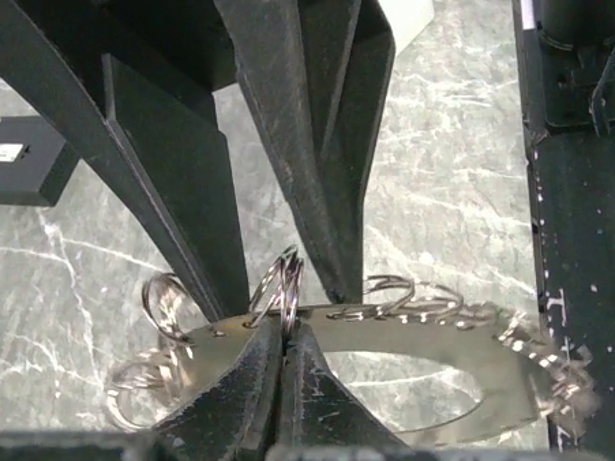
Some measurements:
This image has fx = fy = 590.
Question: More than 30 cm between the camera and the point at column 357, row 285? Return a boolean.
Answer: false

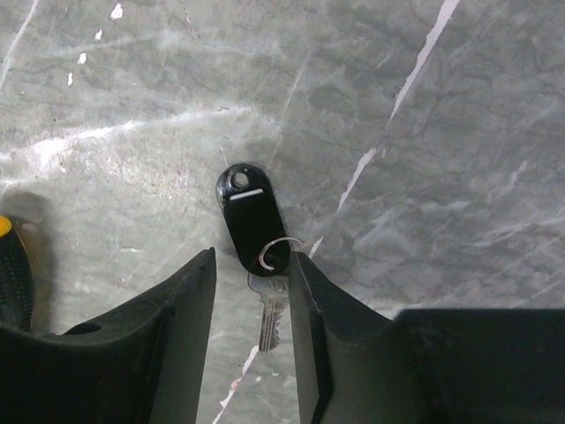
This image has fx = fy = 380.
Question: More than 24 cm between the camera and the point at column 95, row 26? Return a boolean.
Answer: false

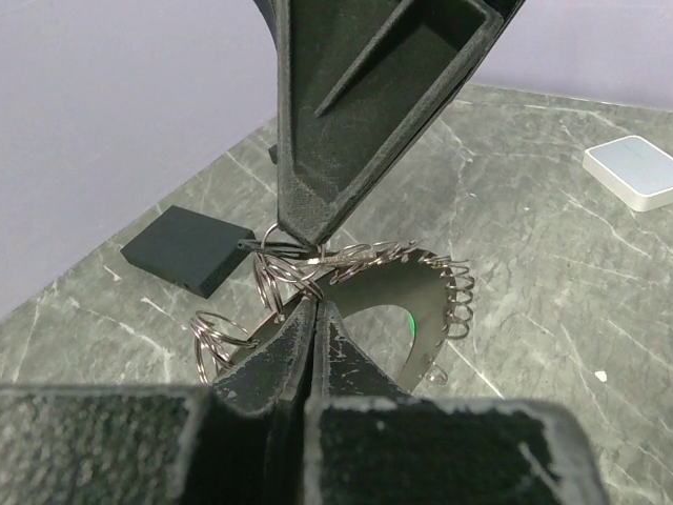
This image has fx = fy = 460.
Question: More than 80 cm between the camera and the point at column 605, row 374? Return a boolean.
Answer: false

